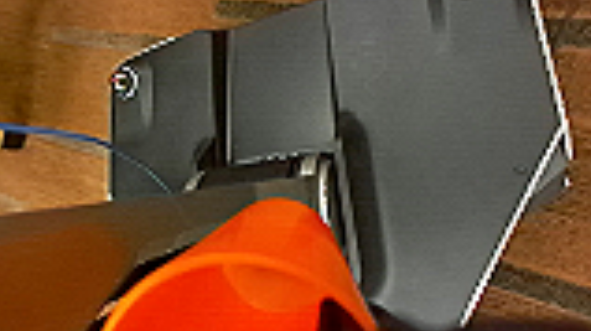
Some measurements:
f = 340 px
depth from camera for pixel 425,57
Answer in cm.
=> 39.5 cm.
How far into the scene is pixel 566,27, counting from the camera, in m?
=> 0.564 m.
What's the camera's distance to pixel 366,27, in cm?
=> 42.7 cm.
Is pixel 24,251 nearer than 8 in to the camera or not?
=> Yes.
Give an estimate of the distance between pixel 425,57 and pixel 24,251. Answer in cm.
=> 40.3 cm.
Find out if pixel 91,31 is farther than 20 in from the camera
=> Yes.
